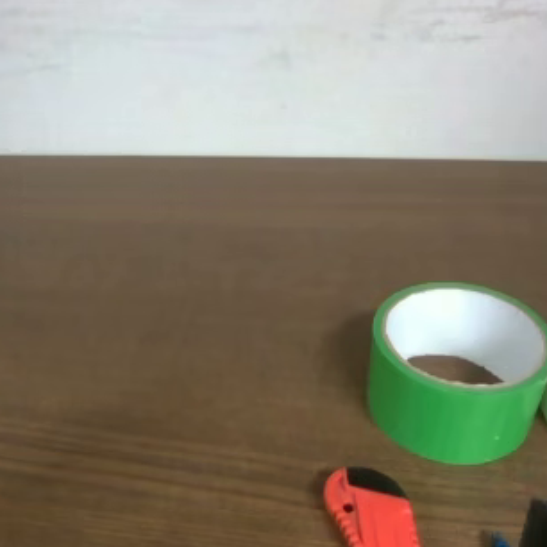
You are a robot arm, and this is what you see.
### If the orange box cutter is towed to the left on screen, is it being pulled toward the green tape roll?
No.

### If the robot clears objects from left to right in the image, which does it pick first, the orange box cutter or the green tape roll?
The orange box cutter.

